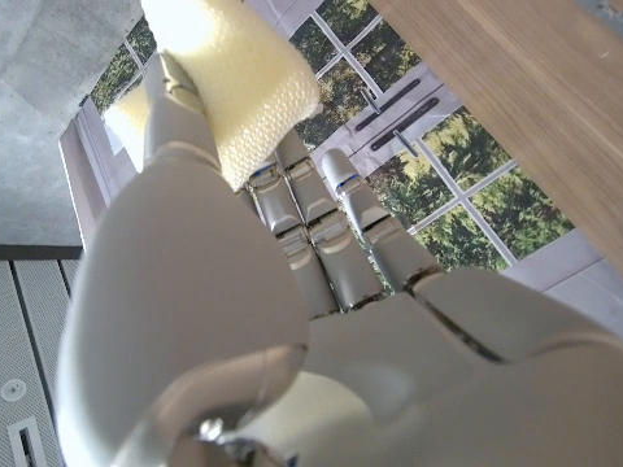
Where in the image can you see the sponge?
(231,70)

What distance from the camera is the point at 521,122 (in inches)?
16.22

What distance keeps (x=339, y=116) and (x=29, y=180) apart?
1.15 meters

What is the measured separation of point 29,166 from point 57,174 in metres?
0.09

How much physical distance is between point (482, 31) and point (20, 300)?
1.62 metres

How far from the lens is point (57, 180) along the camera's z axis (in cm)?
99.2

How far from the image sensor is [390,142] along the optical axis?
1.730 ft

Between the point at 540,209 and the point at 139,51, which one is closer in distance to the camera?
the point at 540,209

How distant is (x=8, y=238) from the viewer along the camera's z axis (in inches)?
41.67

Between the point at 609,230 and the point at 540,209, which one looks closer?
the point at 609,230

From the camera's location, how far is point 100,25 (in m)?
0.73

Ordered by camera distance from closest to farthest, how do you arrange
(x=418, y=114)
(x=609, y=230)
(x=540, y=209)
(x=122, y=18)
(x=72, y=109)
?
1. (x=609, y=230)
2. (x=540, y=209)
3. (x=418, y=114)
4. (x=122, y=18)
5. (x=72, y=109)

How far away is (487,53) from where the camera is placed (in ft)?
1.25

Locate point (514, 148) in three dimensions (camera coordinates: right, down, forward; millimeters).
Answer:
(284, -111, 464)

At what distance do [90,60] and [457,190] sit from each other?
1.00 metres

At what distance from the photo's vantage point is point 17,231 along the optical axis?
3.478 ft

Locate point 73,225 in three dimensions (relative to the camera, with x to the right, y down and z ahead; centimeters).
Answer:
(-112.5, -3.8, 121.3)

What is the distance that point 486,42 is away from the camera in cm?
37.0
